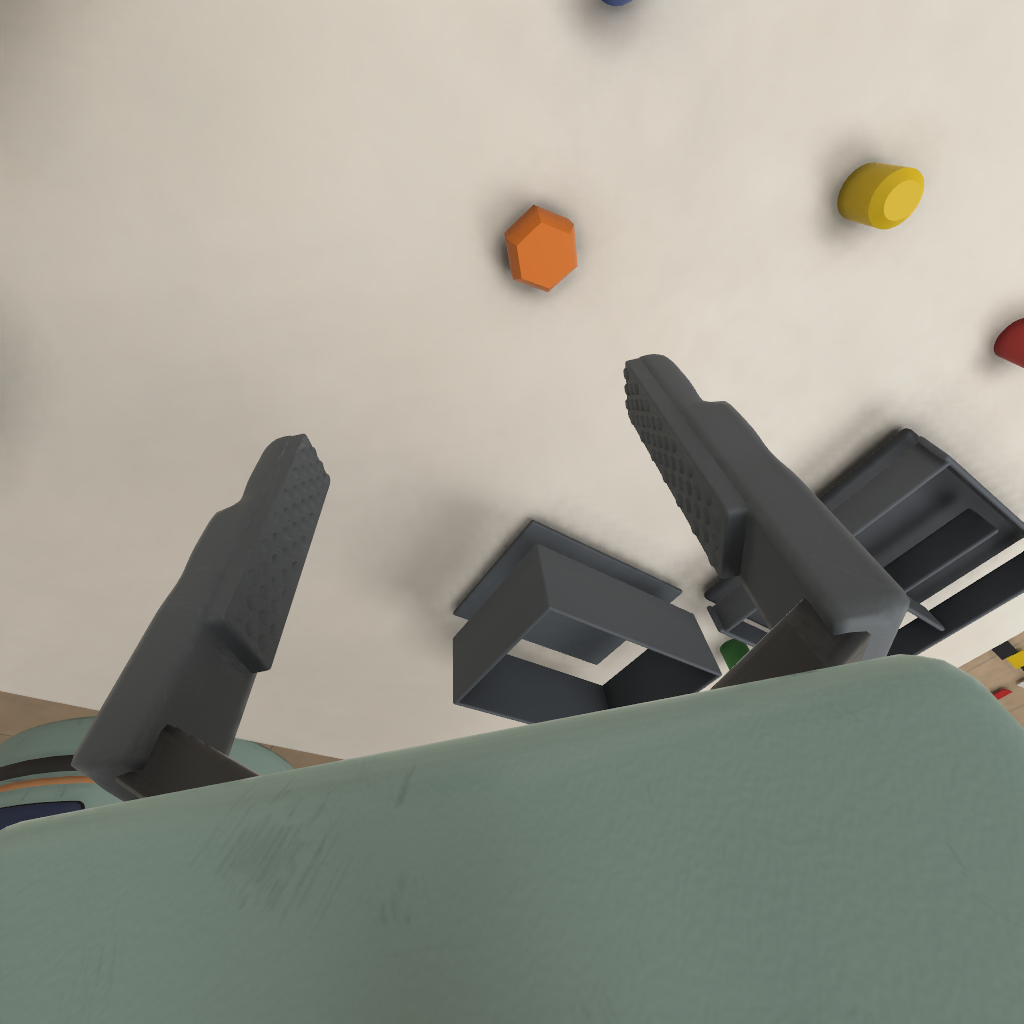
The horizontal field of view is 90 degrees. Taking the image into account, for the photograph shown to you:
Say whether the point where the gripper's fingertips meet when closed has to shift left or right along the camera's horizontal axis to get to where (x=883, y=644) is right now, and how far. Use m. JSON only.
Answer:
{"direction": "right", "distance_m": 0.057}

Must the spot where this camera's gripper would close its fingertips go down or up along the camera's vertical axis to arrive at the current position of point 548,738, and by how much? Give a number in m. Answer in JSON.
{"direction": "down", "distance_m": 0.041}

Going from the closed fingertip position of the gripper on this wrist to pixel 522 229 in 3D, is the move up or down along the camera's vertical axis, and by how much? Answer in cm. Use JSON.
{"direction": "up", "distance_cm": 10.4}

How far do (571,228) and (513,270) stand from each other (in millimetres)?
31

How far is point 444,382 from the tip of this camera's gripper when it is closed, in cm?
16.7

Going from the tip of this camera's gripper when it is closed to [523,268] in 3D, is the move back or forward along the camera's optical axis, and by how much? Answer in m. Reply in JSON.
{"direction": "forward", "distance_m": 0.103}

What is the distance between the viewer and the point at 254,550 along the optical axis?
0.096 metres

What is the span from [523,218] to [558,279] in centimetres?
3.1

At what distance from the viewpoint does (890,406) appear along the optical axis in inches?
12.89

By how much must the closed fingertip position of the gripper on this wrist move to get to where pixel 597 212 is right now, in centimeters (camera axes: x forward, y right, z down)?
(11.1, 5.1, -11.9)

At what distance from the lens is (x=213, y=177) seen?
22.2cm

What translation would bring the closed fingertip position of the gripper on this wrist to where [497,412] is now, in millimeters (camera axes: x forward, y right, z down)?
(172, 2, -36)

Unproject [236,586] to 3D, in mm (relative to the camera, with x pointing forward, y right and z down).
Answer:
(88, -47, 13)

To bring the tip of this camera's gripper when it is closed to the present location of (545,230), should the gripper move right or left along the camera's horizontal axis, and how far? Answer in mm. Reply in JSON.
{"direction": "right", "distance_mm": 26}

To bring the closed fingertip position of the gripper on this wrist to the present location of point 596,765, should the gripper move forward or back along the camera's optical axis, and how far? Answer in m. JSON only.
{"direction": "back", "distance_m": 0.094}

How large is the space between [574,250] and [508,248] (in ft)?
0.100

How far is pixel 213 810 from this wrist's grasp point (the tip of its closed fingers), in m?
0.103

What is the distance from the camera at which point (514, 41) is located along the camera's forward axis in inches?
8.02

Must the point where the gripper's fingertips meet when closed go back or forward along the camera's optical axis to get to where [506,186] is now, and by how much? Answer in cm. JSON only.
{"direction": "forward", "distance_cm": 10.1}

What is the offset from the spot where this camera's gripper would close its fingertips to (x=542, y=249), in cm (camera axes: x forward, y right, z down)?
(9.9, 2.5, -9.6)
